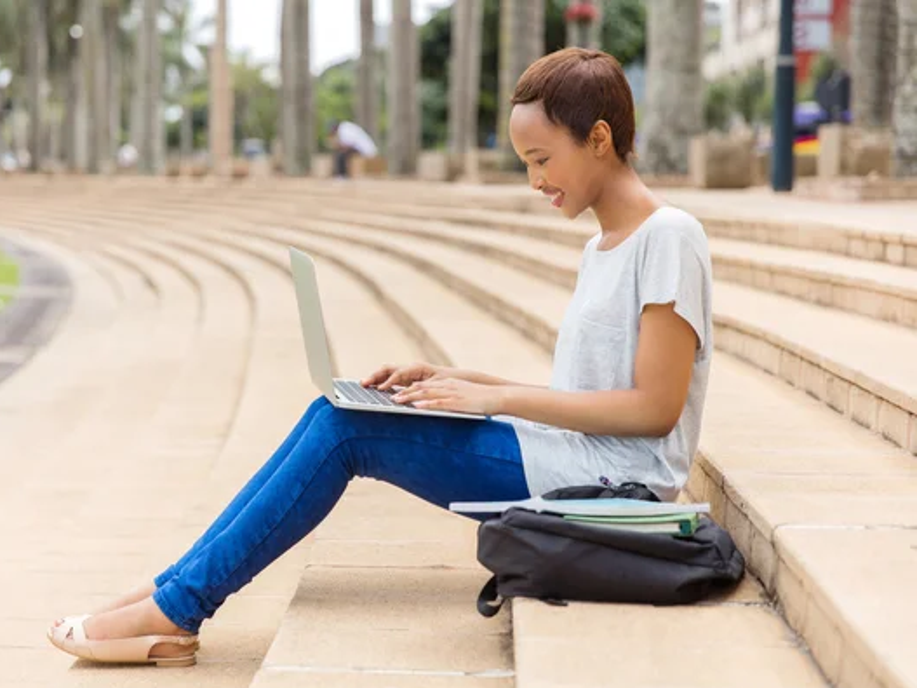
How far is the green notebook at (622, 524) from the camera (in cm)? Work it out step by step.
Endpoints: (563, 519), (700, 517)
Real span ~ 27.0 cm
Span in the image = sqrt((700 - 563)**2 + (519 - 517)**2) = 137 px
Focal length ~ 1480 px
Depth = focal length * real span / span in the image = 1480 * 27.0 / 137 = 291.7 cm
